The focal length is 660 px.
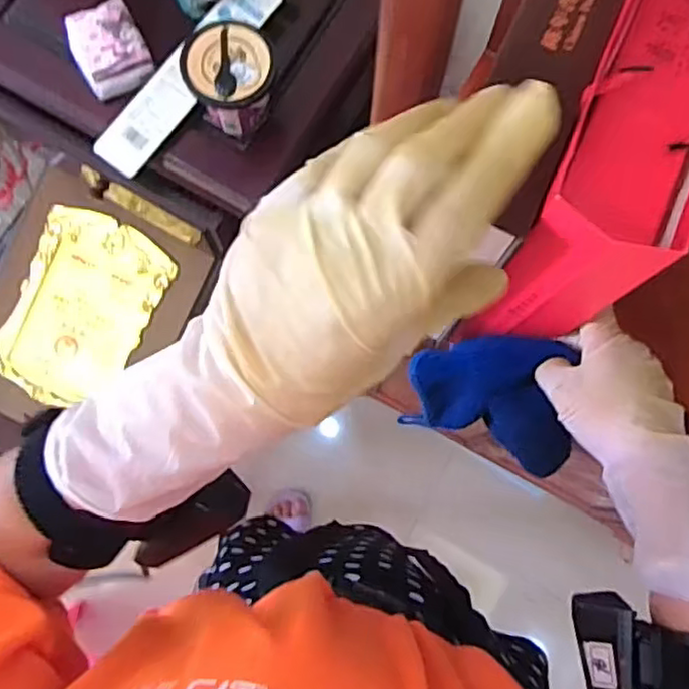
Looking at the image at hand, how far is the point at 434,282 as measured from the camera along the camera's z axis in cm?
22.0

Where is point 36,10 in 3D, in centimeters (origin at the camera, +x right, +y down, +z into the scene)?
(-27.5, -29.8, 59.7)

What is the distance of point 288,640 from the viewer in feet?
0.861

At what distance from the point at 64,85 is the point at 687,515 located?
0.580m

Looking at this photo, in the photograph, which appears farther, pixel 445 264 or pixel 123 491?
pixel 123 491

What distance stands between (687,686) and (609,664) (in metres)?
0.039

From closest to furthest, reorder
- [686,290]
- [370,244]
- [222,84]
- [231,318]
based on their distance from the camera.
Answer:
[370,244] → [231,318] → [222,84] → [686,290]

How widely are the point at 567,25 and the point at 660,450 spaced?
0.762 ft

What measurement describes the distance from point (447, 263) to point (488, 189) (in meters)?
0.028

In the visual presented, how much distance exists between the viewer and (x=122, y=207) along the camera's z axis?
720 millimetres

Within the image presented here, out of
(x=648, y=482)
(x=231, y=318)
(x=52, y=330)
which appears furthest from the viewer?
(x=52, y=330)

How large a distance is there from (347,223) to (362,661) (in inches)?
6.96

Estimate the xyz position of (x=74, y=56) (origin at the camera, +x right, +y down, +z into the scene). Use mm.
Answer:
(-231, -246, 572)

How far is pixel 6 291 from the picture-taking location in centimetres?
75.1

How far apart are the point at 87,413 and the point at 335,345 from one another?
0.387 feet

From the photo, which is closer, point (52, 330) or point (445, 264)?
point (445, 264)

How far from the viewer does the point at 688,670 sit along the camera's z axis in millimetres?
351

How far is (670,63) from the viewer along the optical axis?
34.4cm

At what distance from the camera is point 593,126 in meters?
0.337

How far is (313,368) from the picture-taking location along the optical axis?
0.767ft

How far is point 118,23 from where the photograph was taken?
0.567 meters

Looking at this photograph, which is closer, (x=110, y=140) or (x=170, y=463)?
(x=170, y=463)

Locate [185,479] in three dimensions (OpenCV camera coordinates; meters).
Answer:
(-0.065, 0.055, 0.269)
